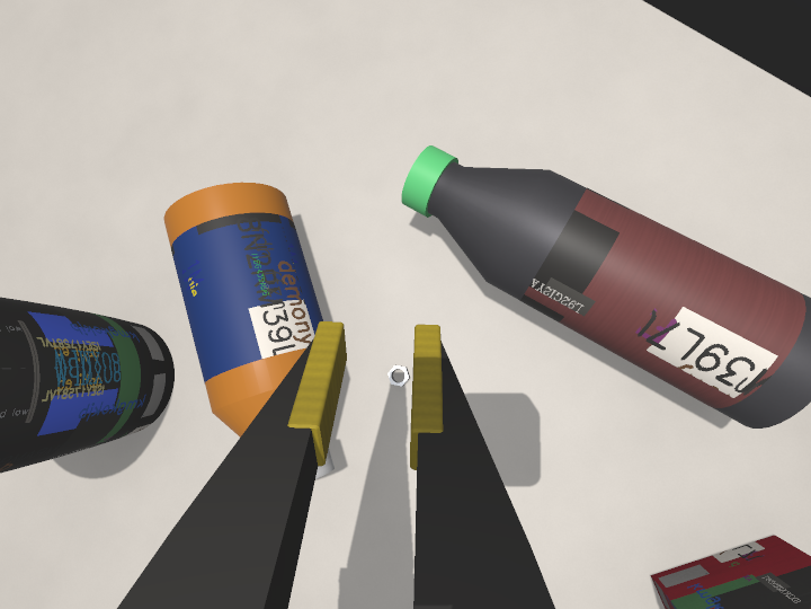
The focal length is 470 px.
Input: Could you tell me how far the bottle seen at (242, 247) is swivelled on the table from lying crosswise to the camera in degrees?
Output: 72 degrees
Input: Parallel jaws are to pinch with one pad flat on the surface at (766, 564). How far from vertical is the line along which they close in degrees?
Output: 90 degrees
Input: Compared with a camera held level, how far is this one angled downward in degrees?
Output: 79 degrees
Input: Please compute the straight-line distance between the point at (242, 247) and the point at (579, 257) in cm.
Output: 13.8 cm
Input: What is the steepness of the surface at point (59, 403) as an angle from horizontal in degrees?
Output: 89 degrees
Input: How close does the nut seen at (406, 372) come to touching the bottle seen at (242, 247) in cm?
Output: 2.5 cm
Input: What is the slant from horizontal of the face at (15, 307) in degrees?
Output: 87 degrees
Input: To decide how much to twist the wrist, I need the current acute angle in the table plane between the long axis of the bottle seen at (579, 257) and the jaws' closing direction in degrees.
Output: 29 degrees
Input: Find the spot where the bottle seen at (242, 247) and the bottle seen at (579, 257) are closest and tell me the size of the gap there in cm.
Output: 5.4 cm
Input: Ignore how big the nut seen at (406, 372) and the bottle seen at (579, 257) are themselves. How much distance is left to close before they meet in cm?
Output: 5.9 cm
